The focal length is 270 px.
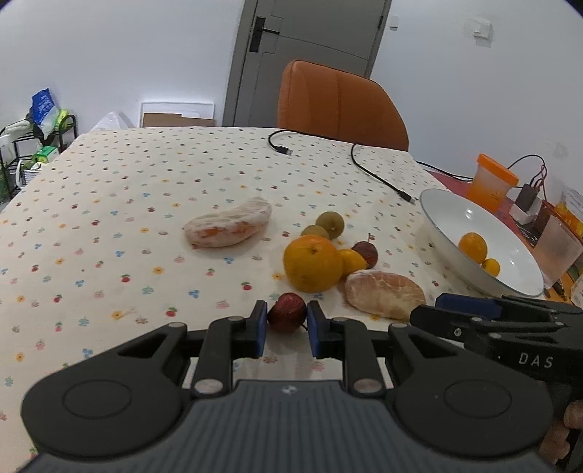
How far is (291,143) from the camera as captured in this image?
45.1cm

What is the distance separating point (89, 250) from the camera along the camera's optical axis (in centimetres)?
17.6

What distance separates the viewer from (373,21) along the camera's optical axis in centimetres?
124.8

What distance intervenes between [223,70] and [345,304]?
5.314 feet

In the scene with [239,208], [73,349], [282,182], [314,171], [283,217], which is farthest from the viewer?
[314,171]

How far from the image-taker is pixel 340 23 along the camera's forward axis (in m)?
1.245

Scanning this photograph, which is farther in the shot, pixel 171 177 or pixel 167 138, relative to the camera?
pixel 167 138

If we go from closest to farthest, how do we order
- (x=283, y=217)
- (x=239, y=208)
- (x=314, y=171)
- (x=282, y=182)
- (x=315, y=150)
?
(x=239, y=208), (x=283, y=217), (x=282, y=182), (x=314, y=171), (x=315, y=150)

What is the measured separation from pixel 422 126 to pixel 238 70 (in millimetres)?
1071

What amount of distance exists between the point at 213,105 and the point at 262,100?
0.300m

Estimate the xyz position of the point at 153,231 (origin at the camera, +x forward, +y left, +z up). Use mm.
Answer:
(211, 116, 9)

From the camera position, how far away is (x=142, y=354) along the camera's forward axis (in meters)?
0.075

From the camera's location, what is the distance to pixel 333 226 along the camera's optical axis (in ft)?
0.797

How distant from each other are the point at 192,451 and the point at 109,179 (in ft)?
1.026

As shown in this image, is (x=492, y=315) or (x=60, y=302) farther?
(x=492, y=315)

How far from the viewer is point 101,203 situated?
22.4 centimetres

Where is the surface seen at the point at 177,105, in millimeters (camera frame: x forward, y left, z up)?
(1376, 661, 822)

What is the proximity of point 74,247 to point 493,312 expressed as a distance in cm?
34.7

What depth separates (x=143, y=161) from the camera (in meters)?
0.307

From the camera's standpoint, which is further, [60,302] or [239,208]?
[239,208]

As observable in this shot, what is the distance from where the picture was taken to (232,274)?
195 mm

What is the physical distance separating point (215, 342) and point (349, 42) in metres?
1.856

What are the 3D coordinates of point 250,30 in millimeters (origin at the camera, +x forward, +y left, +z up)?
(1189, 216, 1216)
